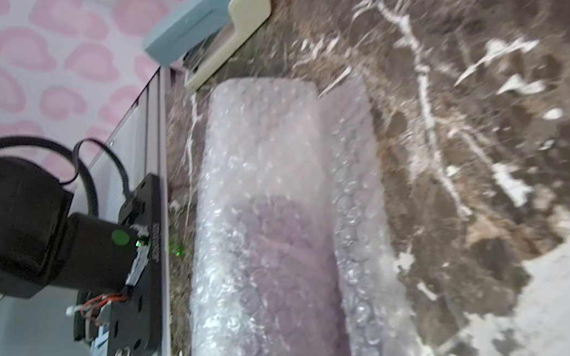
Depth of the spot at (x=343, y=206) minus depth of the purple bottle near (x=293, y=295) in cm? Roughly is fine. Don't use digits. -> five centimetres
For this image, determine the depth of the spot at (x=531, y=41). Answer in cm. Roughly is fine. Don't use digits. -> sixteen centimetres
Is the spot at (x=206, y=289) more distant from the camera than 8 centimetres? -> yes
Which one is closer up, the spot at (x=153, y=275) or the spot at (x=559, y=235)? -> the spot at (x=559, y=235)
How far off is the spot at (x=435, y=284) from whoever took this picture in cm? Roughly is fine. Don't use digits. -> sixteen centimetres
Guess how far the spot at (x=207, y=246) is from the lens. Answer in cm. Roughly is fine. Don't use digits. -> nineteen centimetres
how far is it the spot at (x=531, y=41) to the purple bottle near (x=293, y=295)
Answer in cm. Roughly is fine. Don't use digits. -> seventeen centimetres
